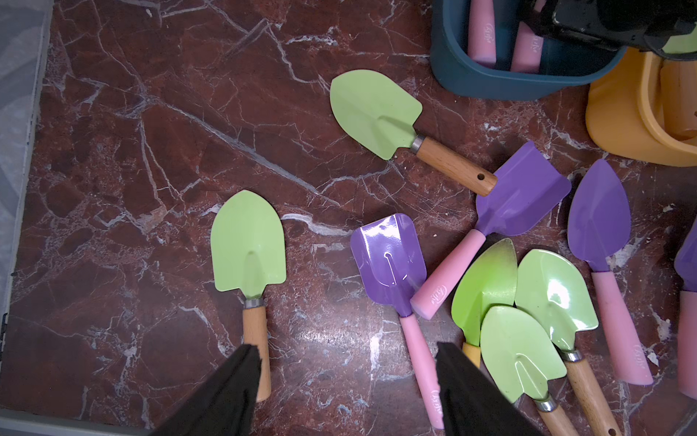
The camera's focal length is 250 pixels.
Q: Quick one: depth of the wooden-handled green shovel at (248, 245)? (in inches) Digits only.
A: 10.1
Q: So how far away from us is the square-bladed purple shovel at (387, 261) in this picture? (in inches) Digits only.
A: 9.9
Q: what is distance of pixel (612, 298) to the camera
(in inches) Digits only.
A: 10.3
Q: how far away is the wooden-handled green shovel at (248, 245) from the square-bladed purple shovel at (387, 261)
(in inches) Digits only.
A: 5.7
